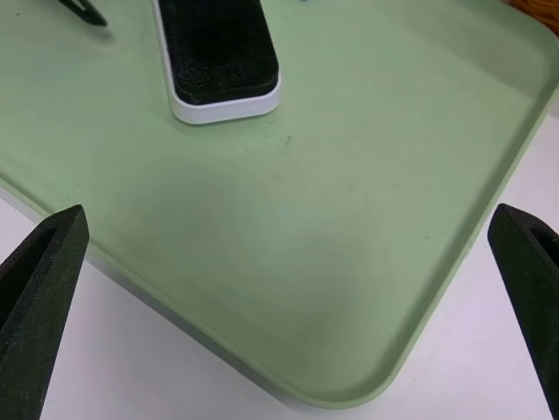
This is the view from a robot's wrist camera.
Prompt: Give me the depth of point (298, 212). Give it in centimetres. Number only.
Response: 27.7

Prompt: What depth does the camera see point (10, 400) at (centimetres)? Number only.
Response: 7.4

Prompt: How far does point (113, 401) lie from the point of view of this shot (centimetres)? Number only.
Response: 22.9

